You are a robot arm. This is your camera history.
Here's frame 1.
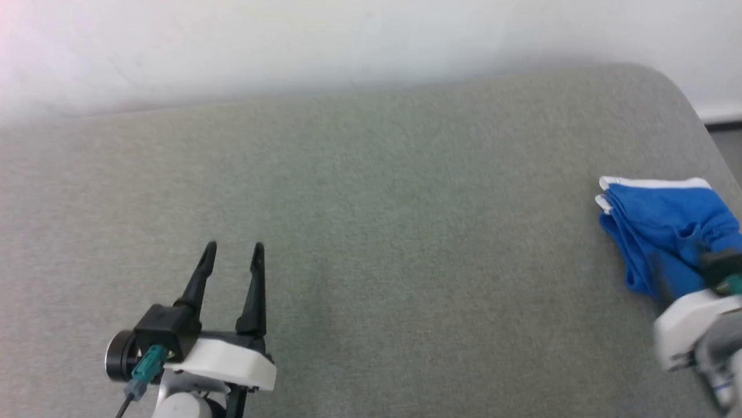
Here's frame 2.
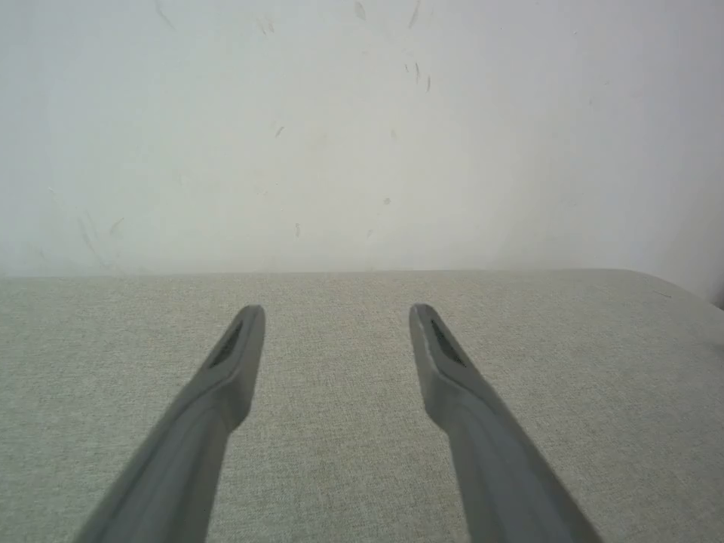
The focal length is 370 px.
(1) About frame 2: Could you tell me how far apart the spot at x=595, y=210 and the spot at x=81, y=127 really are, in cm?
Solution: approx. 77cm
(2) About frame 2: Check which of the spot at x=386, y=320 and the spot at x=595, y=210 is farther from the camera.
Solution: the spot at x=595, y=210
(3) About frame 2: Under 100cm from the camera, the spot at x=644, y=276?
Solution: yes
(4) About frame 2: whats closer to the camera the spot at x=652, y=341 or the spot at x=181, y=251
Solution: the spot at x=652, y=341
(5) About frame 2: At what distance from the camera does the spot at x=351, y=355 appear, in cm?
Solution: approx. 27cm
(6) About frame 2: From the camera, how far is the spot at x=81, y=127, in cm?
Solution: approx. 38cm
